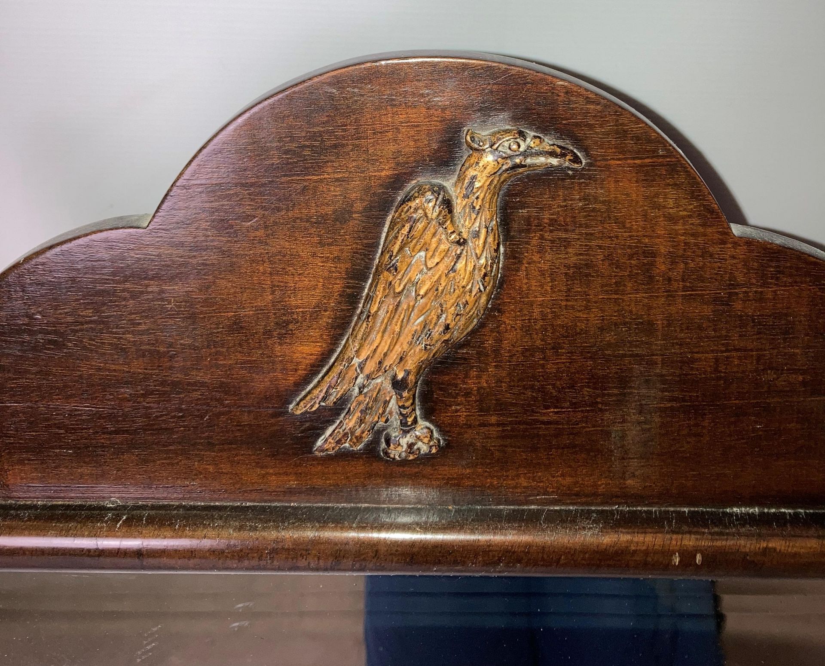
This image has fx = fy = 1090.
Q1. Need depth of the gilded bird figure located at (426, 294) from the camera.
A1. Around 33.3 centimeters.

